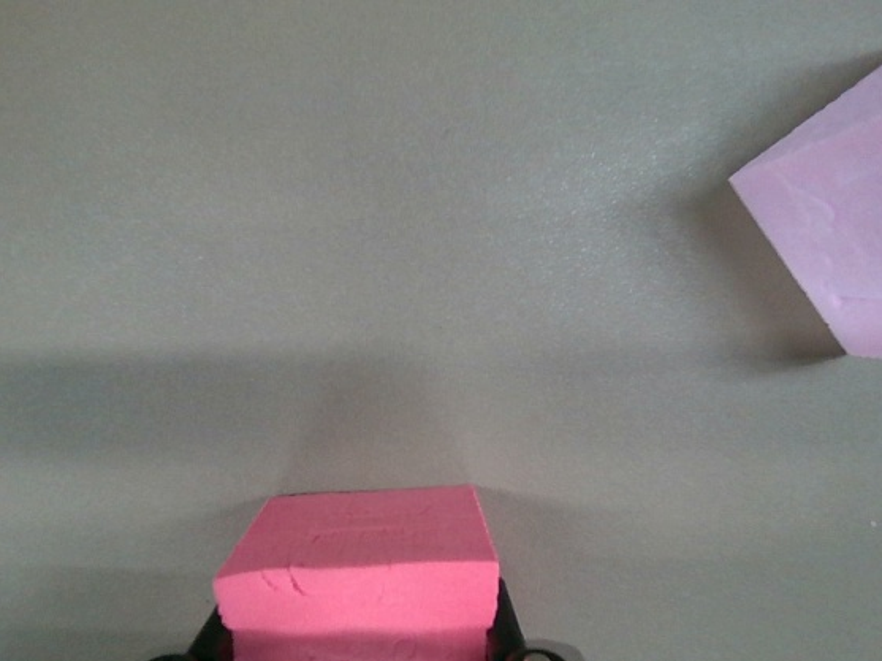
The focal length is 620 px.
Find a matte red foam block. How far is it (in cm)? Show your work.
Position in the image: (357, 598)
Edges: (225, 623), (490, 623)
Span in the image = 490 − 225 = 265 px
Physical span ≈ 5.6 cm
Distance from the camera = focal length × physical span / span in the image = 620 × 5.6 / 265 = 13.1 cm
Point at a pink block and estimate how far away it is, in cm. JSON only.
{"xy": [827, 194], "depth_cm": 13.9}
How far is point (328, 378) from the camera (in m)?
0.181
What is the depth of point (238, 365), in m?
0.181
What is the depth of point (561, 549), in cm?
18.5
